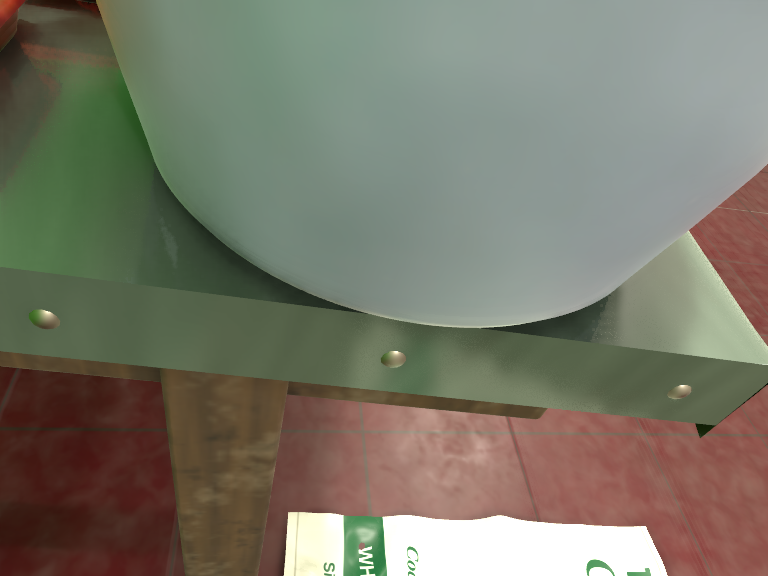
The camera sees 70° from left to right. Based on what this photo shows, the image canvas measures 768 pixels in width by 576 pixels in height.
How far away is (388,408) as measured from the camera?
105.0cm

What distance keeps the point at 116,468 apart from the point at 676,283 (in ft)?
2.90

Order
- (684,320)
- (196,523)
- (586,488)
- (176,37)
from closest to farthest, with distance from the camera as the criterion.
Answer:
(176,37) → (684,320) → (196,523) → (586,488)

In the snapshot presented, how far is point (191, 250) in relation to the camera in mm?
187

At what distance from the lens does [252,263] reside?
179 mm

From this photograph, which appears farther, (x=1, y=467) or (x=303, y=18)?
(x=1, y=467)

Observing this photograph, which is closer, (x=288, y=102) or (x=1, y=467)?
(x=288, y=102)

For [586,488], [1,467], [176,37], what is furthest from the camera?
[586,488]

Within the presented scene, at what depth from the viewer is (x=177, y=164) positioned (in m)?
0.16

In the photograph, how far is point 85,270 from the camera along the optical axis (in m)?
0.17

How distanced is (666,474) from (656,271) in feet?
3.36

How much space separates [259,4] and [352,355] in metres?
0.13

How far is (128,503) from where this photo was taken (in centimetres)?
83.1

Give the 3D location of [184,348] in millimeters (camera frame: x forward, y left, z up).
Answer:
(196, 72, -22)

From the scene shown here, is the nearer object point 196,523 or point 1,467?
point 196,523

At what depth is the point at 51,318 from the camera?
0.18 meters

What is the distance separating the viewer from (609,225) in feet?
0.45

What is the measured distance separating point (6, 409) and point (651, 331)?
100.9 centimetres

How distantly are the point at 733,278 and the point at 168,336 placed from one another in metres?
1.83

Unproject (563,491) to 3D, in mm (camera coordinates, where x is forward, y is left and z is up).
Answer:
(1005, -332, -376)

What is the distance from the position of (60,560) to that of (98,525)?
0.06 meters

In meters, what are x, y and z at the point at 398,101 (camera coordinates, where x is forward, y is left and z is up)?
(0.108, -0.003, 0.037)

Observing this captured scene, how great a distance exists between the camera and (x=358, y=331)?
0.19 m
